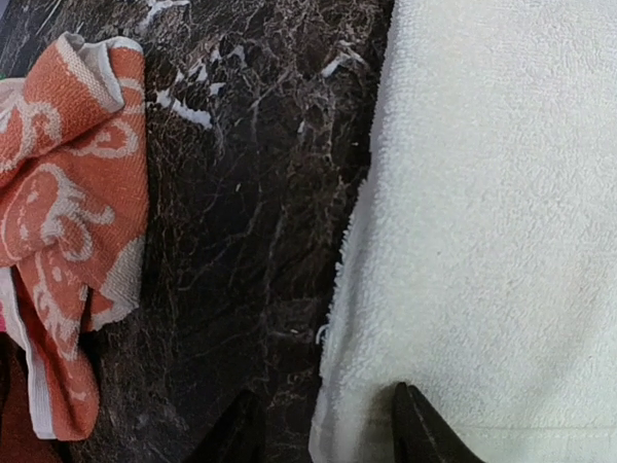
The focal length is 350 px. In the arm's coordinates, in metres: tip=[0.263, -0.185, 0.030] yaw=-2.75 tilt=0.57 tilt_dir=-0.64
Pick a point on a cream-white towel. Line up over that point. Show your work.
Cream-white towel: at (497, 288)
Where the gripper would land: (338, 391)
Gap right in the image ~ 0.047 m
Gap up in the image ~ 0.033 m
Image right, in the arm's axes = (cos(yaw), sin(yaw)) = (cos(-2.75), sin(-2.75)) = (-0.924, -0.382)
Image up, in the arm's axes = (-sin(yaw), cos(yaw)) = (0.382, -0.924)
Move = gap right * image right + gap up * image up = 0.047 * (-0.924, -0.382) + 0.033 * (0.382, -0.924) = (-0.031, -0.048) m
Target = tip + move = (0.263, -0.185) + (-0.031, -0.048) = (0.232, -0.233) m
Length of the move = sqrt((-0.031)**2 + (-0.048)**2) = 0.057 m
Lined up to begin with (within 0.02 m)? 0.057 >= 0.02, so no
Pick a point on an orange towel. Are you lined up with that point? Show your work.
Orange towel: at (74, 198)
Where the gripper would land: (338, 391)
Gap right in the image ~ -0.094 m
Gap up in the image ~ 0.064 m
Image right, in the arm's axes = (cos(yaw), sin(yaw)) = (cos(-2.75), sin(-2.75)) = (-0.924, -0.382)
Image up, in the arm's axes = (-sin(yaw), cos(yaw)) = (0.382, -0.924)
Move = gap right * image right + gap up * image up = -0.094 * (-0.924, -0.382) + 0.064 * (0.382, -0.924) = (0.111, -0.023) m
Target = tip + move = (0.263, -0.185) + (0.111, -0.023) = (0.374, -0.208) m
Length of the move = sqrt(0.111**2 + (-0.023)**2) = 0.113 m
Lined up (within 0.02 m)? 0.113 >= 0.02, so no
